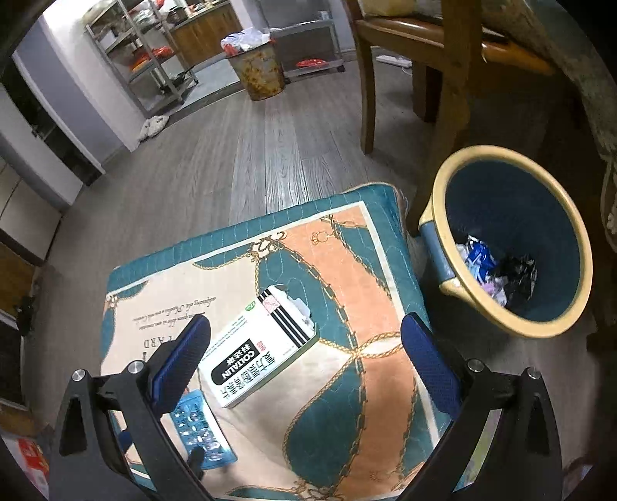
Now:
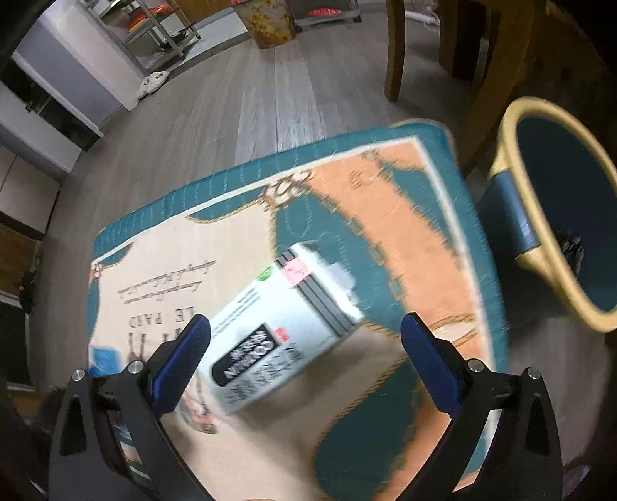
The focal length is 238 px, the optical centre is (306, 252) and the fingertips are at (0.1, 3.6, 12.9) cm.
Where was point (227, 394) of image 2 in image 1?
[223, 390]
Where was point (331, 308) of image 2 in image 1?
[295, 328]
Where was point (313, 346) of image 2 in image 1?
[282, 353]
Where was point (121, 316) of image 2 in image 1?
[136, 339]
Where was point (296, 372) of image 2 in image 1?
[270, 372]
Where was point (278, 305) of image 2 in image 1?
[259, 327]
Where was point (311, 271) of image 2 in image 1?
[281, 304]
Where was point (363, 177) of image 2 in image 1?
[321, 235]
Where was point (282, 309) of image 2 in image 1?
[261, 329]
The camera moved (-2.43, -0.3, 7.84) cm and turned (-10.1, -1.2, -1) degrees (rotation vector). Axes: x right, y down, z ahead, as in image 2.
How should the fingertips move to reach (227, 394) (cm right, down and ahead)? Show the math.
Same point in image 1: (223, 390)
Lens distortion: too large to triangulate
Depth by eye ≈ 14.5 cm
Right of the camera ≈ -5.8 cm
Down from the camera ≈ 10.4 cm
From the fingertips = (right, down, depth) - fingertips = (-5.8, 10.4, 14.5) - (0.1, 3.6, 12.9) = (-5.9, 6.8, 1.6) cm
Is that point where the fingertips would close? no
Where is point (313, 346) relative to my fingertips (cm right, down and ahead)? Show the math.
Same point in image 1: (282, 353)
Lens distortion: too large to triangulate
Depth by eye ≈ 14.3 cm
Right of the camera ≈ 0.5 cm
Down from the camera ≈ 6.0 cm
From the fingertips = (right, down, depth) - fingertips = (0.5, 6.0, 14.3) - (0.1, 3.6, 12.9) = (0.4, 2.4, 1.4) cm
Is that point where the fingertips would close? no
